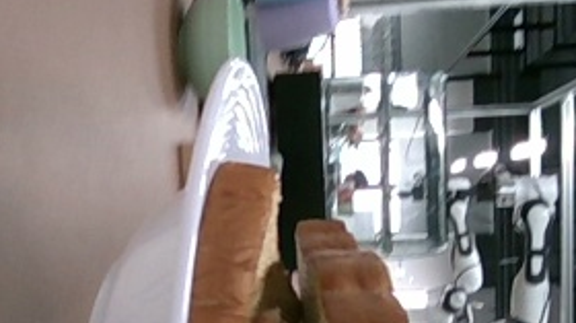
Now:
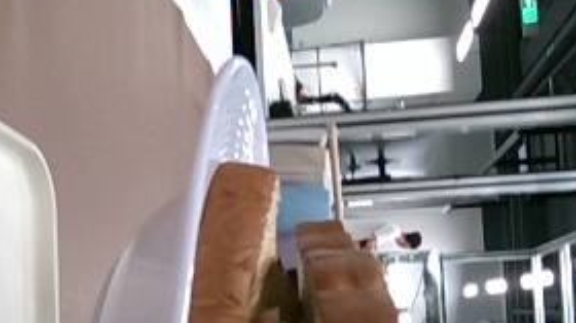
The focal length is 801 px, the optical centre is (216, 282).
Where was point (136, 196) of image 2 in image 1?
out of view
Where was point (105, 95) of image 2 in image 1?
out of view
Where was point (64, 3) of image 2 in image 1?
out of view
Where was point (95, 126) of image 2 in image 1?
out of view
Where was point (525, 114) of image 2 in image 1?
out of view
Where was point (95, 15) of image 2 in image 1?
out of view
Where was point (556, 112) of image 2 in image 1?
out of view
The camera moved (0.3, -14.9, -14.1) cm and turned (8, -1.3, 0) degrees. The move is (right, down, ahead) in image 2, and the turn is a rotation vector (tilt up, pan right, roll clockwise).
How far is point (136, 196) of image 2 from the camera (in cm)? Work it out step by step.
Match in image 1: out of view, so can't triangulate
Depth by eye: about 71.3 cm
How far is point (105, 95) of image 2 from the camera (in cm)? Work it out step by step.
Match in image 1: out of view, so can't triangulate
Depth by eye: about 63.6 cm
